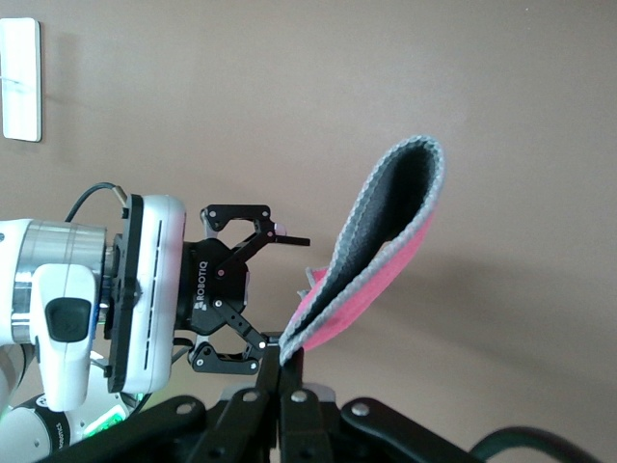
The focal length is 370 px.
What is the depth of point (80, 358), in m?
0.28
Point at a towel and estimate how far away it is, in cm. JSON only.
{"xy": [386, 251], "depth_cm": 15.2}
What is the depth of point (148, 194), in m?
0.70
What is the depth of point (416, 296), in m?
0.55
